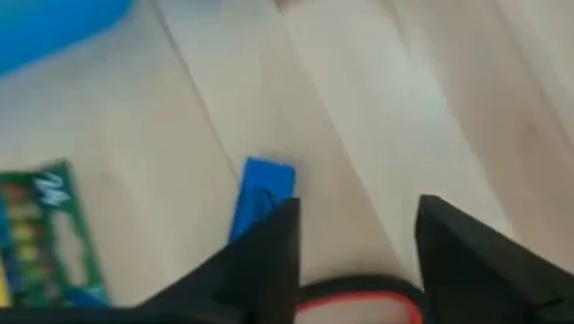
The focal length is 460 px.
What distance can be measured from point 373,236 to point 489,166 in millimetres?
52

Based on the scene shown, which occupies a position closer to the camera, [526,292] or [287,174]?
[526,292]

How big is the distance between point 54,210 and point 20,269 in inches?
1.07

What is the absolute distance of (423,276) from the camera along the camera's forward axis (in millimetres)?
99

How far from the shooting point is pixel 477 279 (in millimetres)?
73

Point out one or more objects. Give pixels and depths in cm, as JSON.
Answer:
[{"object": "blue eraser", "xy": [266, 195], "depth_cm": 17.8}]

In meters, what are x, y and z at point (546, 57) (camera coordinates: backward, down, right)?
(-0.169, -0.040, 0.100)

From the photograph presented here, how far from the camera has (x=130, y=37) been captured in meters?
0.19

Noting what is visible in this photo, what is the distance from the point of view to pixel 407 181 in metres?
0.18

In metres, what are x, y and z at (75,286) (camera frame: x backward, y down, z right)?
(-0.194, 0.050, -0.085)

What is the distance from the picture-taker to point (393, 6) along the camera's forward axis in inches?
7.01

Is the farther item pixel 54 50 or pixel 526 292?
pixel 54 50

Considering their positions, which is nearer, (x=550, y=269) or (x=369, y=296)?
(x=550, y=269)

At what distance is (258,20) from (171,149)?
0.06 metres

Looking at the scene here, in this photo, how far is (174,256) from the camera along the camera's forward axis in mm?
188

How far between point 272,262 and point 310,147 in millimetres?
111

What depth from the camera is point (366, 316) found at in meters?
0.18

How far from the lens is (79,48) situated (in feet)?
0.65
